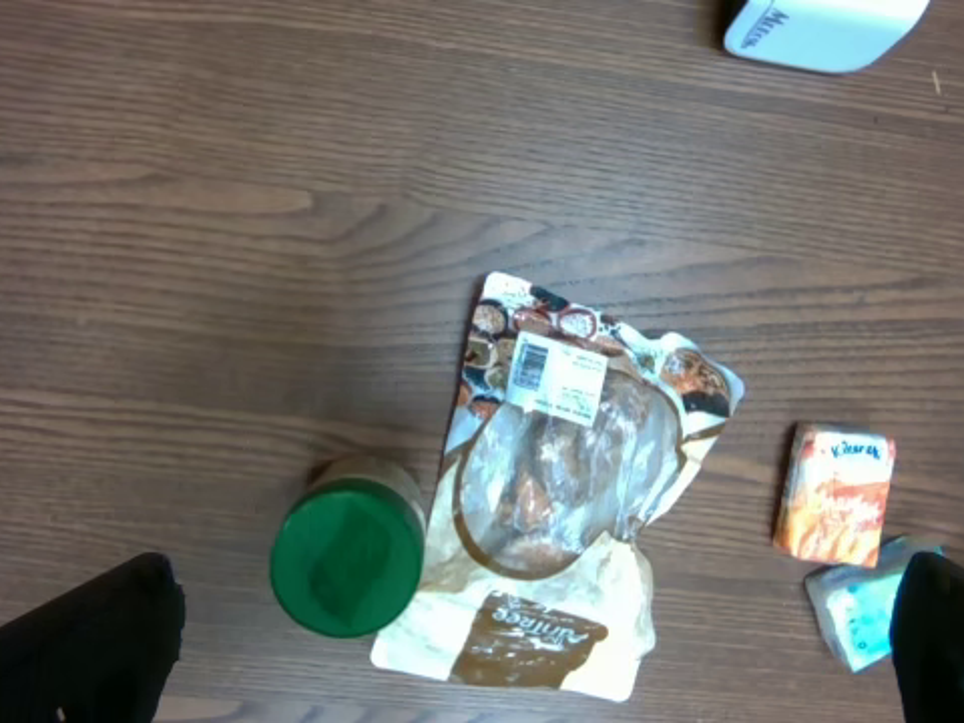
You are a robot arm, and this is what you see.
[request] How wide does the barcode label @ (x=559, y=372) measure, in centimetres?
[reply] 4.9 centimetres
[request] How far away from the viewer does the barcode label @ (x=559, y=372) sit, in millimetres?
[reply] 340 millimetres
